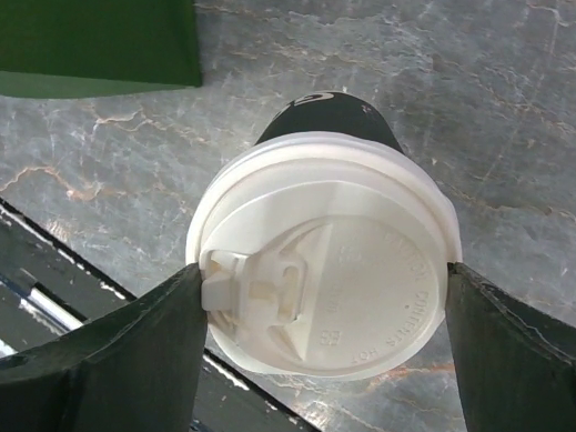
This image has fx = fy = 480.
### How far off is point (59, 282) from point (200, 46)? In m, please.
0.233 m.

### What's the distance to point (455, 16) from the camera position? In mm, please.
275 mm.

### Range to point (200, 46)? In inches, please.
13.1 in.

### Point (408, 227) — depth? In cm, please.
13.1 cm.

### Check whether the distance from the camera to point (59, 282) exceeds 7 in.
Yes.

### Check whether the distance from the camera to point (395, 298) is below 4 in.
No.

